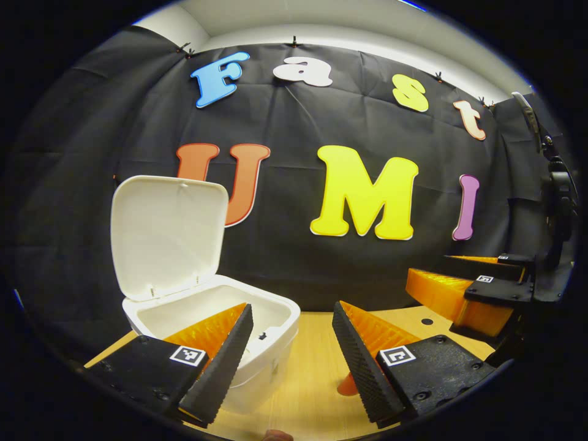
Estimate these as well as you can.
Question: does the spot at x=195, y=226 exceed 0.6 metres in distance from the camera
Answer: no

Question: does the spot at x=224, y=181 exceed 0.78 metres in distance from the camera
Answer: no

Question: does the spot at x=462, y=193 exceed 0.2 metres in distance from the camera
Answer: yes

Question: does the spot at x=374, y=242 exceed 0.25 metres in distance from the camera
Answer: yes

